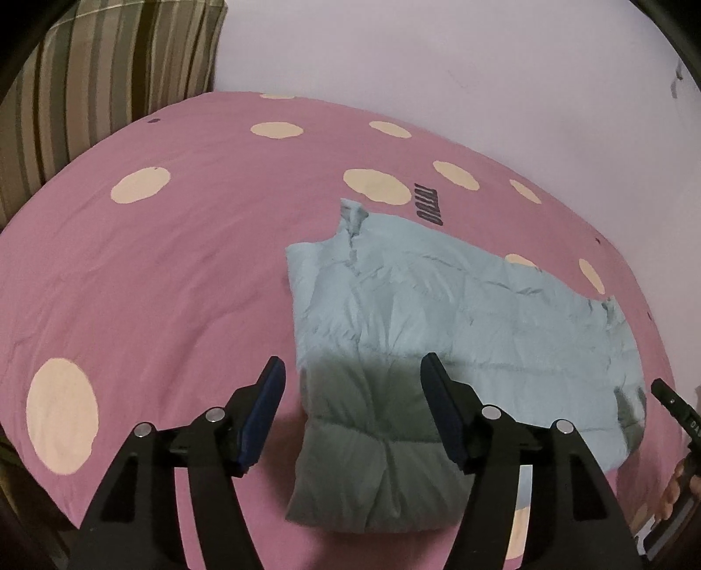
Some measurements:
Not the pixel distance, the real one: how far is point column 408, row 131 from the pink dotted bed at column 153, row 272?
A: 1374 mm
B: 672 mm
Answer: B
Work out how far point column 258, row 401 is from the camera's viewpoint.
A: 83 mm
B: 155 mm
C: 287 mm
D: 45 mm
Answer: A
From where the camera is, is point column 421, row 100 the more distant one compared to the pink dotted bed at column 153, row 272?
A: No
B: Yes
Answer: B
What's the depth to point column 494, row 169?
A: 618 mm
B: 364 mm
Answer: A
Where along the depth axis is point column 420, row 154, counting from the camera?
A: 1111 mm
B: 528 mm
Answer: B
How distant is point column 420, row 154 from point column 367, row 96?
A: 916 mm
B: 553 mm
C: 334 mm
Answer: C
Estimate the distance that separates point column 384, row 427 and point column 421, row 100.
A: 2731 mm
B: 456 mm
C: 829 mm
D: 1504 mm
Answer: C
